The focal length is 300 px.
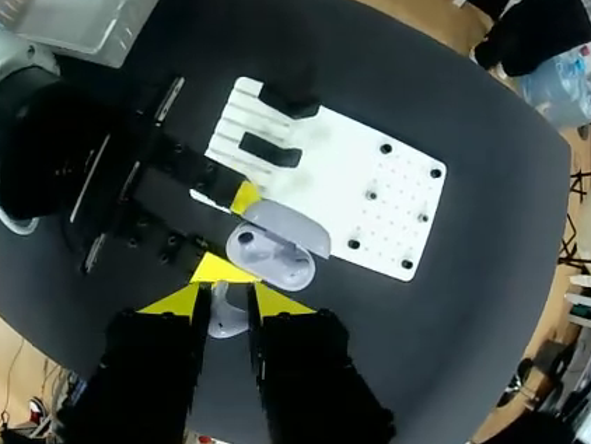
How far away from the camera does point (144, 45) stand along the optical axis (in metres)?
0.31

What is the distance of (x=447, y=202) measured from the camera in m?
0.37

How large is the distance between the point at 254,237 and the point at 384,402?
38.7cm

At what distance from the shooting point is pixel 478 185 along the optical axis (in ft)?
1.24

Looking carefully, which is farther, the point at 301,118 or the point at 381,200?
the point at 381,200

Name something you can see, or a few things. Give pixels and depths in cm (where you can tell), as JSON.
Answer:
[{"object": "earbud", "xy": [224, 317]}, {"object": "case", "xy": [270, 250], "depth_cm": 15.5}]

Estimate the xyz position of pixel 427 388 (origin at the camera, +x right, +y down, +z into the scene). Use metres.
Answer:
(0.222, 0.269, 0.386)

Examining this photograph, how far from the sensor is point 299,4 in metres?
0.33

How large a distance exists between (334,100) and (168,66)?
0.710 ft

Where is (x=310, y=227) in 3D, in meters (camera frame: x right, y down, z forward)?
(0.007, 0.003, 0.147)

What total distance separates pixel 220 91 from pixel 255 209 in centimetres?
24.4

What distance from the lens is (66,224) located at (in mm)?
303

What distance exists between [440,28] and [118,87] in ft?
5.12

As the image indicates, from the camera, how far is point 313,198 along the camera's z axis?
0.34 metres

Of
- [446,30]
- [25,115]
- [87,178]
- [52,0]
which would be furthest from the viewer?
[446,30]

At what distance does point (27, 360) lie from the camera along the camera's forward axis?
3.159 feet

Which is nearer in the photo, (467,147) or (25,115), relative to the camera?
(25,115)

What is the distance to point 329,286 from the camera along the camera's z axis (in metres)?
0.35
